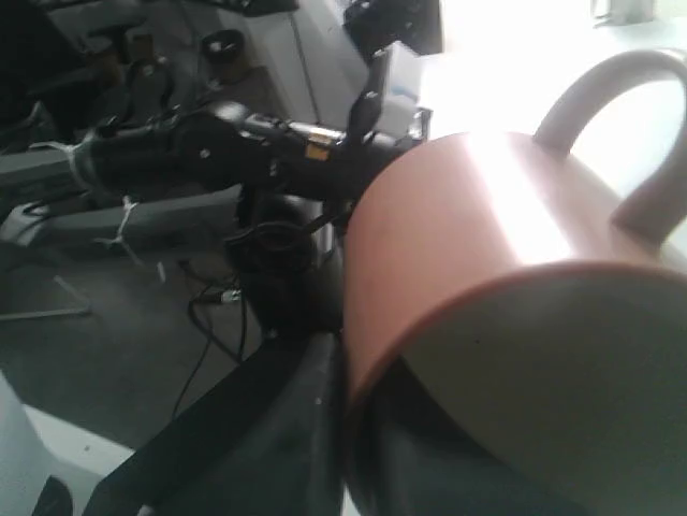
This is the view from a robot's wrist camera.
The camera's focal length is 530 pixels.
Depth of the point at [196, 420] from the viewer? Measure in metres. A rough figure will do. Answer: Maybe 0.49 m.
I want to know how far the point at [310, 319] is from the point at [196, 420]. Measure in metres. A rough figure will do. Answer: About 0.14 m.
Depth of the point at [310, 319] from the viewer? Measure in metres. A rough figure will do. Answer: Maybe 0.50 m.
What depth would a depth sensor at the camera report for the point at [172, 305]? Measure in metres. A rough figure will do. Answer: It's roughly 1.83 m from the lens.
